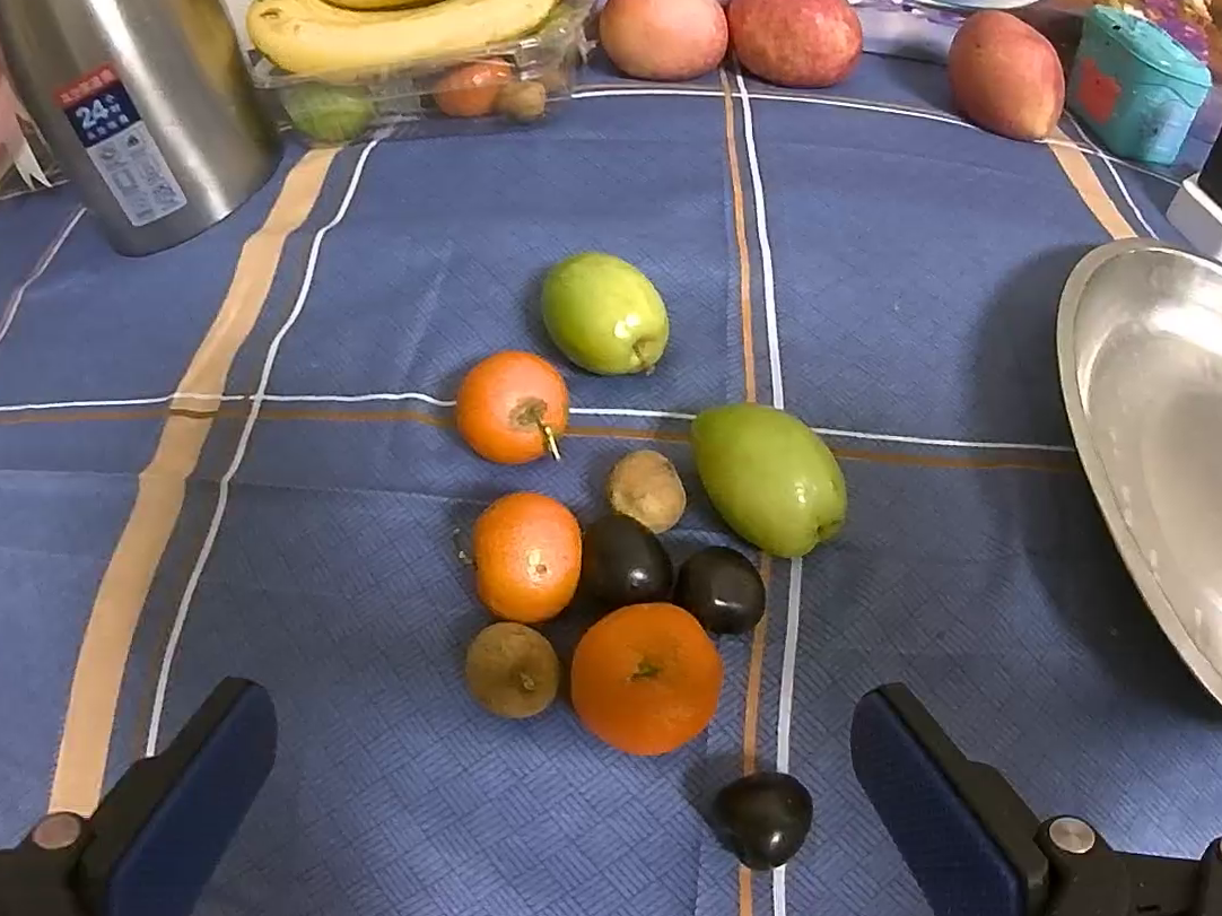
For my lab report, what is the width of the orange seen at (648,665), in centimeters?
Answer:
3.8 cm
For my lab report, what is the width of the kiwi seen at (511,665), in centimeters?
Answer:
2.5 cm
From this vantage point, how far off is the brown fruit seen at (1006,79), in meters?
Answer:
0.271 m
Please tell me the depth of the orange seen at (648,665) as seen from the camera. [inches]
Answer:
6.4 in
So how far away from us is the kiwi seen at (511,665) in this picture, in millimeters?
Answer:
176 mm
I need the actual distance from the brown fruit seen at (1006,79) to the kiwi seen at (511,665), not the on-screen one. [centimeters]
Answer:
38.1 cm
